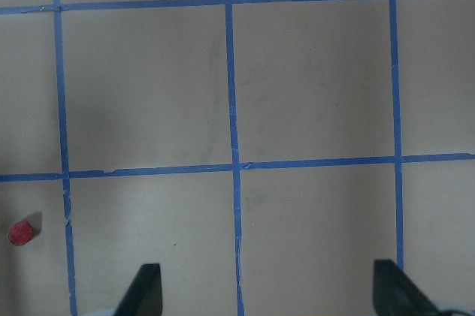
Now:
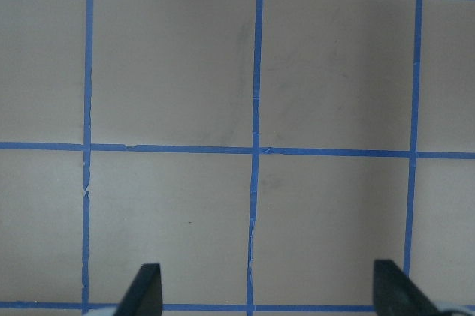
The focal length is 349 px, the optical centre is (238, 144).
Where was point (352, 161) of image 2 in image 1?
[336, 170]
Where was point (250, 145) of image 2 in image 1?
[230, 162]
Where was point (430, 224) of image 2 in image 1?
[421, 229]
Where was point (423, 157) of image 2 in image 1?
[409, 161]
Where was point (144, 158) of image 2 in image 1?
[124, 182]
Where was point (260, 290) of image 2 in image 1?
[251, 308]
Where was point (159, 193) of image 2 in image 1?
[141, 217]
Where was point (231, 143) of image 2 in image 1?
[211, 161]
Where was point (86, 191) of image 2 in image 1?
[68, 220]
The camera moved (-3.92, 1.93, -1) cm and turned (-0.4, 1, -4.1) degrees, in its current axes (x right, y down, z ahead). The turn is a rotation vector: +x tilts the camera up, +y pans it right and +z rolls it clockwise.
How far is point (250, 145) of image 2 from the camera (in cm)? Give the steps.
Same point in image 1: (230, 162)
Lens distortion: small
With the camera's turn undone = (230, 162) rotated by (0.4, -1, 4.1) degrees = (223, 159)
Disparity in x = 223 - 250 = -27 px
Pixels from centre = 223 - 238 = -15 px
Depth = (focal length * move right - pixels from centre * move ahead) / disparity = (349 * (-3.92) - (-15) * (-1)) / (-27) = (-1368.08 - 15) / (-27) = -1383.08 / (-27) = 51.2 cm
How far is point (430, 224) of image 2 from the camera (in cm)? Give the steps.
Same point in image 1: (421, 229)
Lens distortion: small
With the camera's turn undone = (421, 229) rotated by (0.4, -1, 4.1) degrees = (407, 238)
Disparity in x = 407 - 430 = -23 px
Pixels from centre = 407 - 238 = 169 px
Depth = (focal length * move right - pixels from centre * move ahead) / disparity = (349 * (-3.92) - 169 * (-1)) / (-23) = (-1368.08 - (-169)) / (-23) = -1199.08 / (-23) = 52.1 cm
